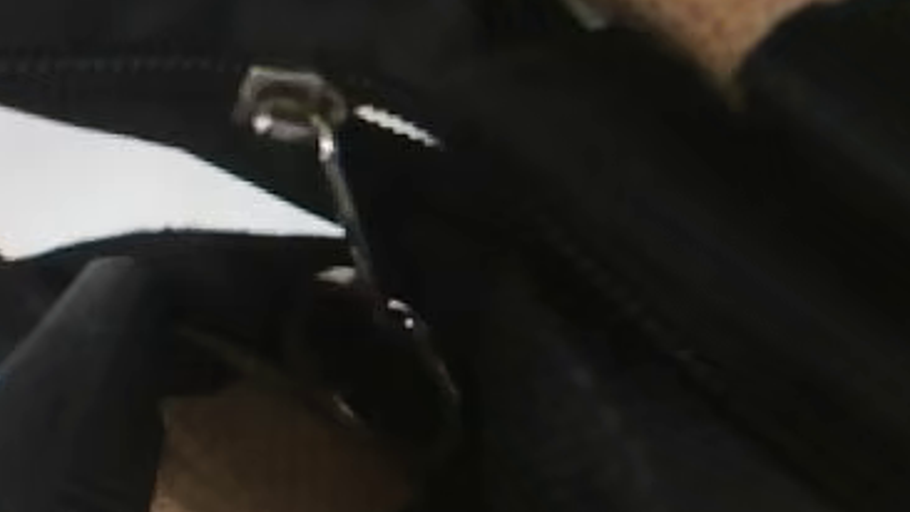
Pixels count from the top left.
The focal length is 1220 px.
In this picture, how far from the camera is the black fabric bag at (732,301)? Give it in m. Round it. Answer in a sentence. The camera is 0.09 m from the black fabric bag at (732,301).
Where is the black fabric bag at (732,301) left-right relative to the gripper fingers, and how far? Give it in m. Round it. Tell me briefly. 0.03 m right, approximately.
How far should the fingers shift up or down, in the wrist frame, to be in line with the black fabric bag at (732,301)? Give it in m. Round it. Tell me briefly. 0.02 m up relative to the gripper axis.
